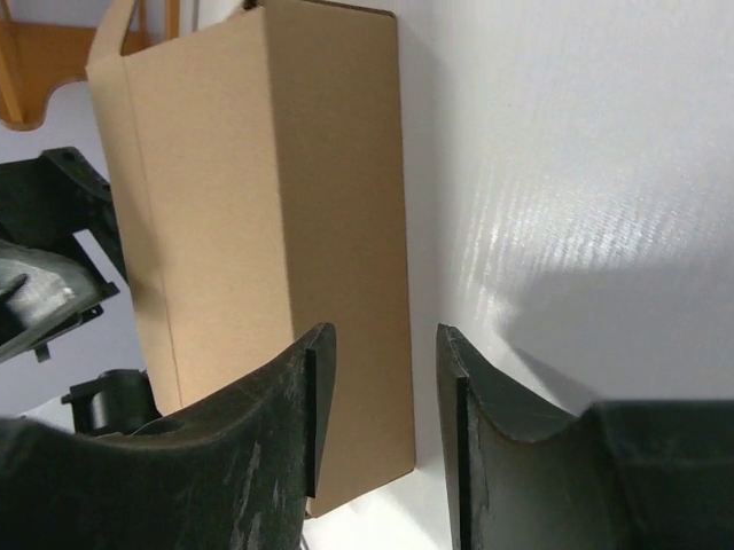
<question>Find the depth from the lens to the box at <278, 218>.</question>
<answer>165 mm.</answer>
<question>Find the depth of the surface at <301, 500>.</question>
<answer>107 mm.</answer>
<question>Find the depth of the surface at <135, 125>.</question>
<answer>226 mm.</answer>
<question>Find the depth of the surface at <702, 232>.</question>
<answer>91 mm.</answer>
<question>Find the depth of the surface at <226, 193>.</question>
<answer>185 mm.</answer>
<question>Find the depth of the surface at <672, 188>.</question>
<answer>95 mm.</answer>
